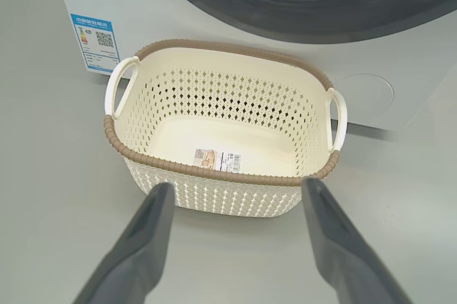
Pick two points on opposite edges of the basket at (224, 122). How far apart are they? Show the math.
Actual size ≈ 23.4 cm
Edges: (209, 211), (237, 45)
Size in pixels = √((237 − 209)² + (211 − 45)²) = 168 px
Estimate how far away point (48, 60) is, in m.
0.604
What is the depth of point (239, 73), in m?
0.491
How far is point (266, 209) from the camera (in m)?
0.402
